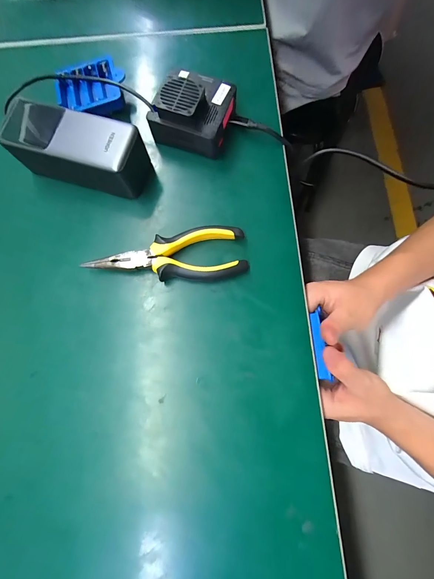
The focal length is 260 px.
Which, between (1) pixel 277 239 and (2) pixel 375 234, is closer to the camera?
(1) pixel 277 239

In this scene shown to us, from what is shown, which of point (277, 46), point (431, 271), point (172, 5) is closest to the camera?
point (431, 271)

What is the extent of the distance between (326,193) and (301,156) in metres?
0.228

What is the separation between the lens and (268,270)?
26.6cm

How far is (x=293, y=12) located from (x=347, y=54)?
0.133 meters

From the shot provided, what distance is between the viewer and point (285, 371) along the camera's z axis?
0.796 ft

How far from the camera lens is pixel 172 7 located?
0.369 metres

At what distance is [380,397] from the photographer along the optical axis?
0.854 feet

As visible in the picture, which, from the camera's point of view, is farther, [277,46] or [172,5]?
[277,46]

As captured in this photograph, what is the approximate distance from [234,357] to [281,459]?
93mm

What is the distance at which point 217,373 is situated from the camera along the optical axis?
0.247 metres

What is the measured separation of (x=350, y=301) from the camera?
279 mm

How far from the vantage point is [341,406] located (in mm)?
261

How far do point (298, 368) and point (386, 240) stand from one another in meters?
1.209

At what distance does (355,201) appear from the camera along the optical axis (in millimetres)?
1099

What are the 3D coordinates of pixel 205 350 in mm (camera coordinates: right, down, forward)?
(-11, 58, 252)

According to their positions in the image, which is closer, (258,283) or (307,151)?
(258,283)

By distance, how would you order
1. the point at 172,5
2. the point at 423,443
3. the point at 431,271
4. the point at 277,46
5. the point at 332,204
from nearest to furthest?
the point at 423,443 → the point at 431,271 → the point at 172,5 → the point at 277,46 → the point at 332,204

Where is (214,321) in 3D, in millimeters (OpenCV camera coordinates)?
(-3, 32, 257)

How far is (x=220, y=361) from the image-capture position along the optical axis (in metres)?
0.249

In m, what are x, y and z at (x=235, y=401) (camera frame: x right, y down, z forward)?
(0.017, 0.102, 0.243)

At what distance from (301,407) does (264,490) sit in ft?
0.244

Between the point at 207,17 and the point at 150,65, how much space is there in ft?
0.429
